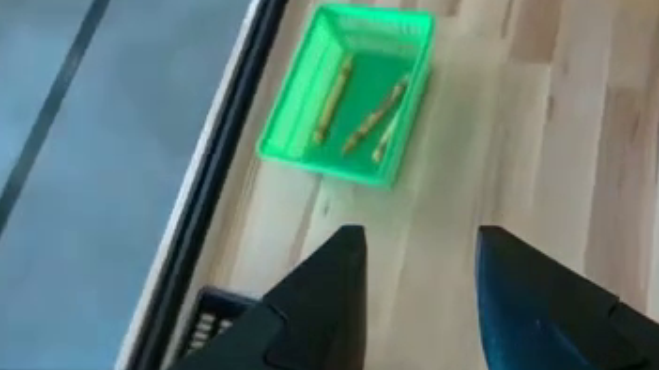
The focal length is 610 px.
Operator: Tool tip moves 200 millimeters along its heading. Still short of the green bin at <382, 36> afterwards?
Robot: Yes
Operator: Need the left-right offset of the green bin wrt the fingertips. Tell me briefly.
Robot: Maybe 3 millimeters left.
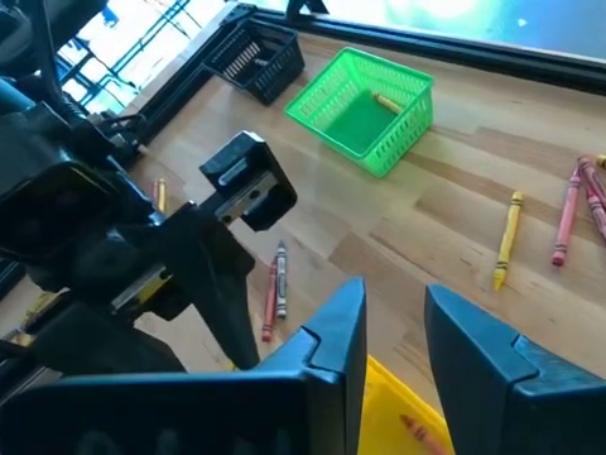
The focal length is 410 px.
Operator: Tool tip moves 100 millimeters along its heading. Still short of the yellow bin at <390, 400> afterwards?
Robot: Yes
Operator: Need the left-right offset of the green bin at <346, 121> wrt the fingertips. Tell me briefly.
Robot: Maybe 36 millimeters left.
